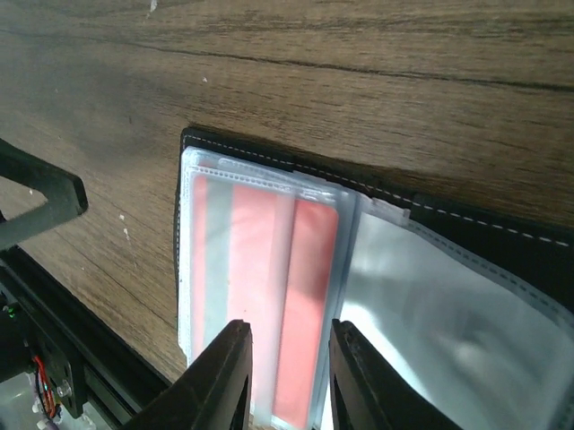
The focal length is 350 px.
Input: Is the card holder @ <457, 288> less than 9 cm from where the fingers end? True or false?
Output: true
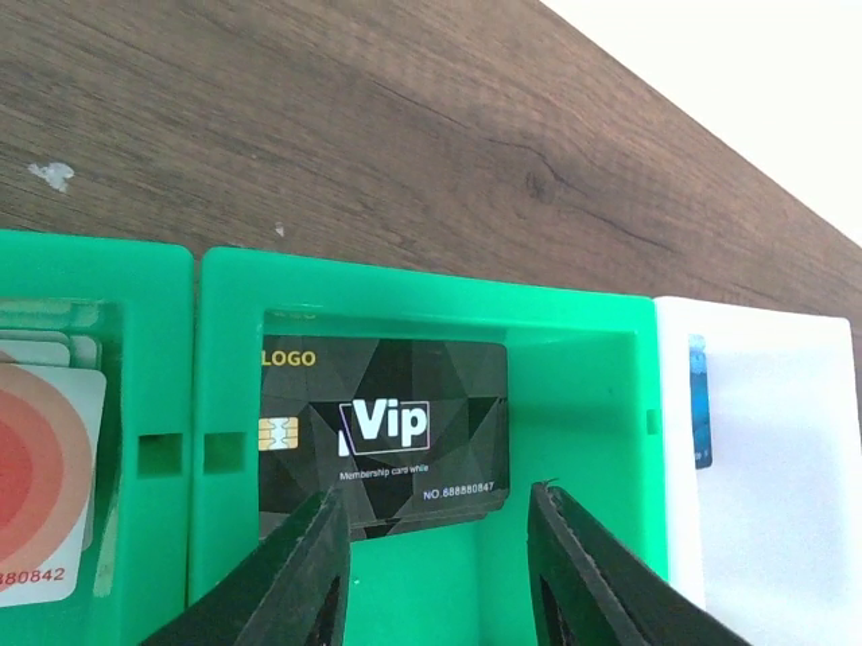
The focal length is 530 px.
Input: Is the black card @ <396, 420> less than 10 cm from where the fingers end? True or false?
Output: true
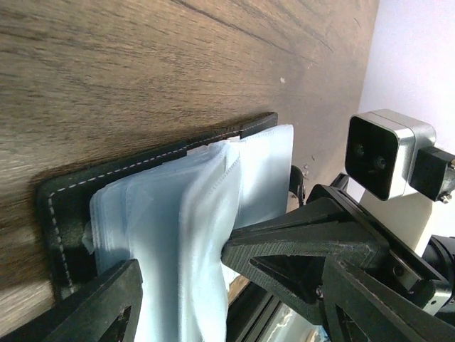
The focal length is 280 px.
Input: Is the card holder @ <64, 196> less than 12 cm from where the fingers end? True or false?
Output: true
